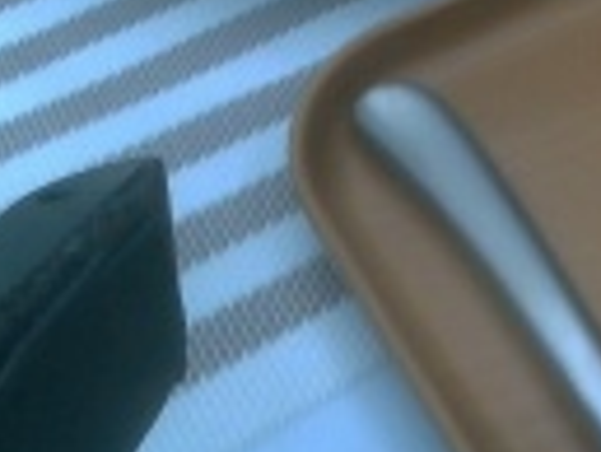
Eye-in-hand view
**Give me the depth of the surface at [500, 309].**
17.8 cm.

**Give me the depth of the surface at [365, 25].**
22.7 cm.

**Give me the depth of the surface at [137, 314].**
9.0 cm.

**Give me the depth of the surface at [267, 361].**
18.5 cm.

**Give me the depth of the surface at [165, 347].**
9.5 cm.

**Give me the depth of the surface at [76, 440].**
8.1 cm.

